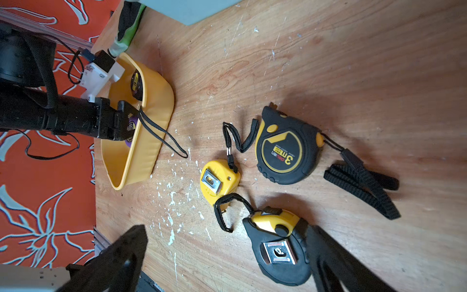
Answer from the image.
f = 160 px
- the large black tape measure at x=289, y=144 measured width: 6.0 cm.
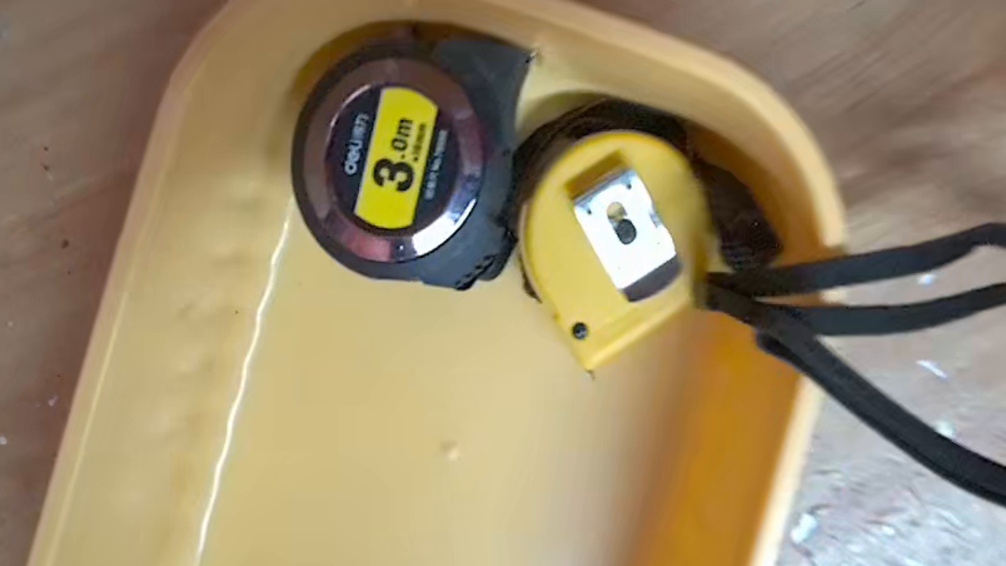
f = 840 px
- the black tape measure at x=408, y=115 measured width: 5.9 cm.
